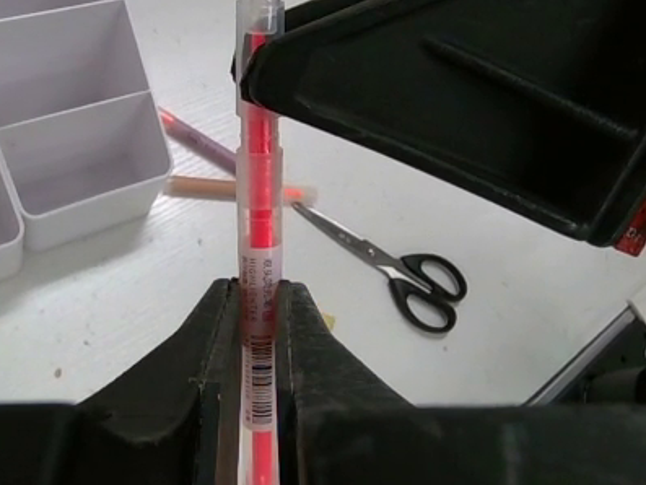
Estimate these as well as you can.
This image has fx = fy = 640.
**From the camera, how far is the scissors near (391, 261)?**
Close to 509 mm.

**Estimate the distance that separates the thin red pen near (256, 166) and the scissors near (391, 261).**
Close to 386 mm.

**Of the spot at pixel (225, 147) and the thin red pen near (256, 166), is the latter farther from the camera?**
Nope

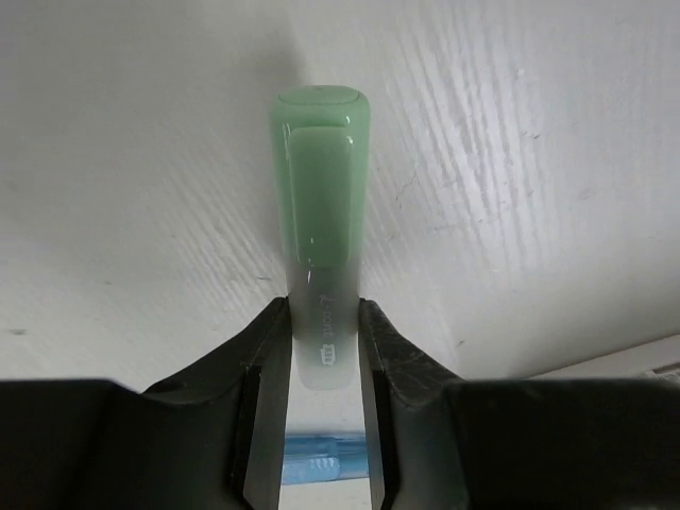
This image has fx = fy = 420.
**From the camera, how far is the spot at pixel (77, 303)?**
Close to 161 mm.

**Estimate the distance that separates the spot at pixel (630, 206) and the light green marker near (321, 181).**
Close to 136 mm.

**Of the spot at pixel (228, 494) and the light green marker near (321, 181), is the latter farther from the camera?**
Yep

